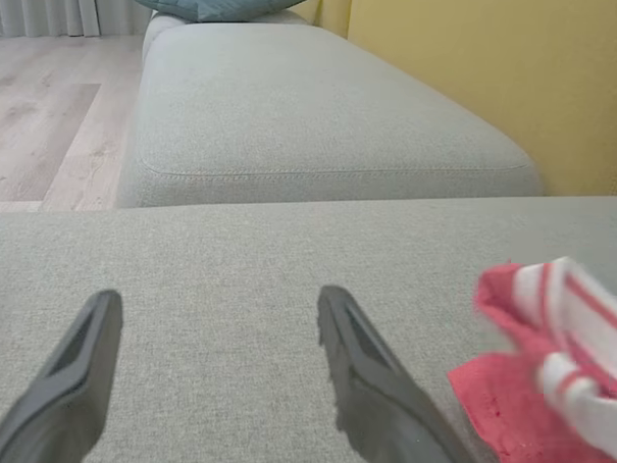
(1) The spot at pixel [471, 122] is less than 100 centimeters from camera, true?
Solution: Yes
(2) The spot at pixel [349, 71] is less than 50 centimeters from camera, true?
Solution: No
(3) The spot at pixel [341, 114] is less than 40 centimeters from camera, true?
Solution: No
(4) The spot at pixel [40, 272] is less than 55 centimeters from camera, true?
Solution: Yes
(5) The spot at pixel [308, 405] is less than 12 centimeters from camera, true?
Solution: No
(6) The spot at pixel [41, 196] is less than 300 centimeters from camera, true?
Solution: Yes
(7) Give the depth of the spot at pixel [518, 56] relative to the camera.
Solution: Approximately 83.6 centimeters
